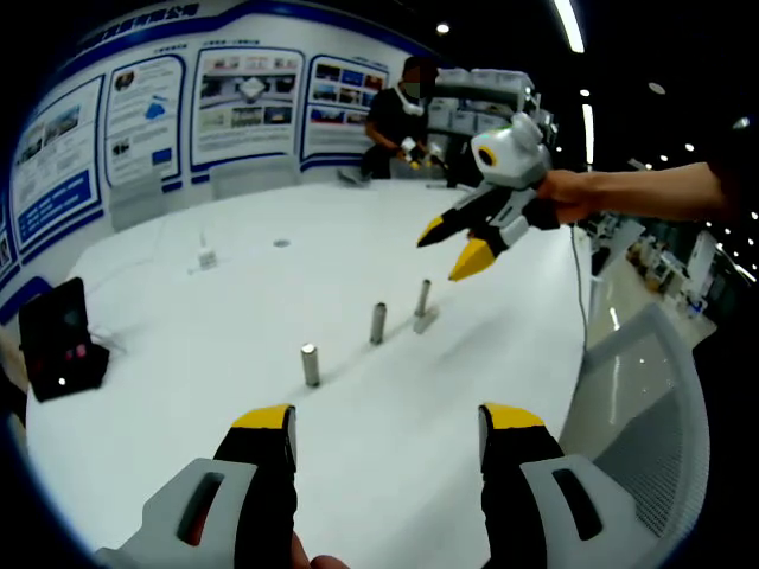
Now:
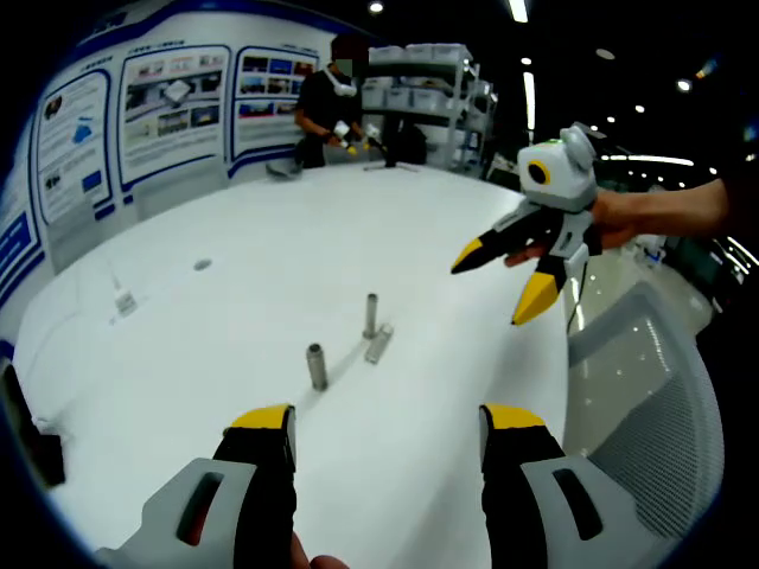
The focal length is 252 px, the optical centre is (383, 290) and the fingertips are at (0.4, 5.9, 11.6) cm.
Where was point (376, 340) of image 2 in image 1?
[424, 318]
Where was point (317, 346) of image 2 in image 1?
[383, 305]
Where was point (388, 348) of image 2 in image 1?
[432, 325]
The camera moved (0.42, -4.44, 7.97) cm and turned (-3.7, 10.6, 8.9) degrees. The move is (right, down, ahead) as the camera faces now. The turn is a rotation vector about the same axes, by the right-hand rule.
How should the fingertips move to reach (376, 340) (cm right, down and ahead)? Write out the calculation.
In image 1: (424, 318)
Lens distortion: small
With the camera's turn undone = (424, 318) rotated by (3.7, -10.6, -8.9) degrees = (380, 298)
Disparity in y = 298 - 340 = -42 px
Pixels from centre = 298 - 290 = 8 px
Depth = (focal length × move down - pixels from centre × move ahead) / disparity = (252 × (-4.44) - 8 × 7.97) / (-42) = (-1118.88 - 63.76) / (-42) = -1182.64 / (-42) = 28.2 cm
Right of the camera = (x - centre x) × depth / focal length = (376 - 383) × 28.2 / 252 = -0.8 cm
Down from the camera = (y - centre y) × depth / focal length = (340 - 290) × 28.2 / 252 = 5.6 cm
Offset = (right, down, depth) - fingertips = (-0.8, 5.6, 28.2) - (0.4, 5.9, 11.6) = (-1.2, -0.3, 16.6) cm
Between the fingers? no
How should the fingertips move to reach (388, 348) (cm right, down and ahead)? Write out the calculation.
In image 1: (432, 325)
Lens distortion: small
With the camera's turn undone = (432, 325) rotated by (3.7, -10.6, -8.9) degrees = (388, 304)
Disparity in y = 304 - 348 = -44 px
Pixels from centre = 304 - 290 = 14 px
Depth = (focal length × move down - pixels from centre × move ahead) / disparity = (252 × (-4.44) - 14 × 7.97) / (-44) = (-1118.88 - 111.58) / (-44) = -1230.46 / (-44) = 28.0 cm
Right of the camera = (x - centre x) × depth / focal length = (388 - 383) × 28.0 / 252 = 0.6 cm
Down from the camera = (y - centre y) × depth / focal length = (348 - 290) × 28.0 / 252 = 6.4 cm
Offset = (right, down, depth) - fingertips = (0.6, 6.4, 28.0) - (0.4, 5.9, 11.6) = (0.2, 0.5, 16.4) cm
Between the fingers? no
